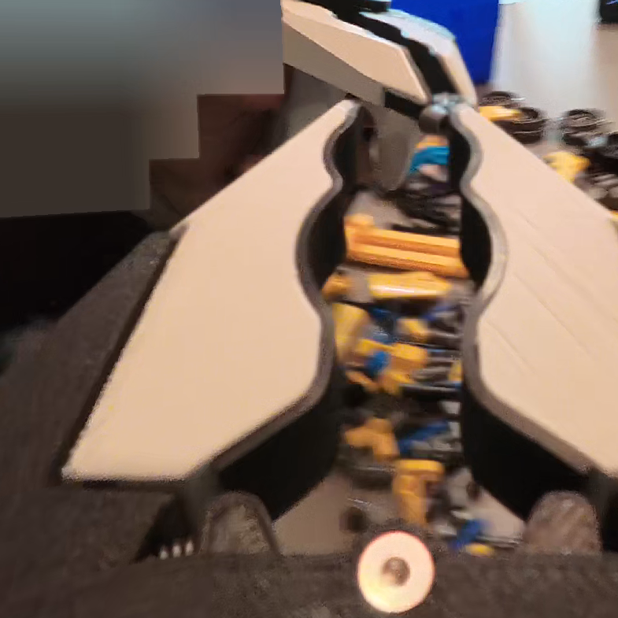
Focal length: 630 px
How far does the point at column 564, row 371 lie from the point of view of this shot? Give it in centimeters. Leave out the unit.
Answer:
7.4
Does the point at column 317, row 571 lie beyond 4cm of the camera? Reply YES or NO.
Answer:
YES
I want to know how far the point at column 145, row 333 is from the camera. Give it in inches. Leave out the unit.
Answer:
3.4
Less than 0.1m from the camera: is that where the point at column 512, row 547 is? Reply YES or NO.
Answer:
NO
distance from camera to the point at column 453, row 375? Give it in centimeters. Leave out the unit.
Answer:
27.7
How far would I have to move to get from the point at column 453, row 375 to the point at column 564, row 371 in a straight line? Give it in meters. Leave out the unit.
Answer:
0.207
